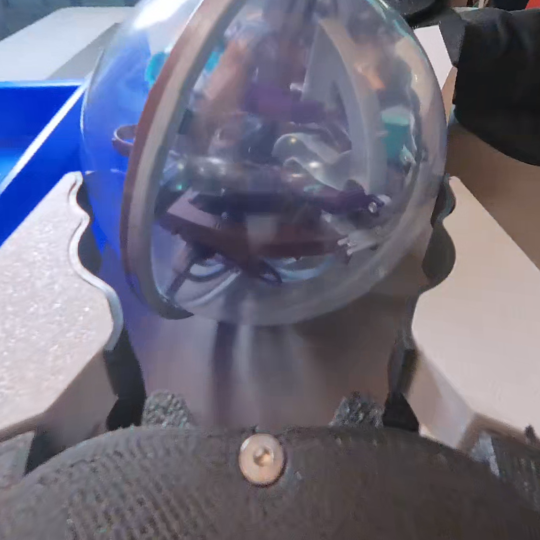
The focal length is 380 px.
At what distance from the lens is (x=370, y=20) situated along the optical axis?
0.353 feet

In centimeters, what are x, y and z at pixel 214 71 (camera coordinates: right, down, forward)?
(-1.5, -5.4, 9.3)

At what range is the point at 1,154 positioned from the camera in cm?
31.8

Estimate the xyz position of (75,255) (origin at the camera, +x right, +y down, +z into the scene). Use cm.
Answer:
(-4.6, -0.5, 9.0)

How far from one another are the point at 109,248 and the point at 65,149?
0.085m

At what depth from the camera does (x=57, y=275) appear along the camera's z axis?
0.084 meters

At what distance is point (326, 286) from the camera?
13.0 cm

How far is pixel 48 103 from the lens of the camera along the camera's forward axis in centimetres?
31.0

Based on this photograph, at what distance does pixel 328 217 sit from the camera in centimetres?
11.5

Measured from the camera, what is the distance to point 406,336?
7.5 centimetres

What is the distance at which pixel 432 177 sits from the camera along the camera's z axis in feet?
0.411

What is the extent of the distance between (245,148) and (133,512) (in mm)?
83

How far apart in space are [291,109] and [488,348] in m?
0.077
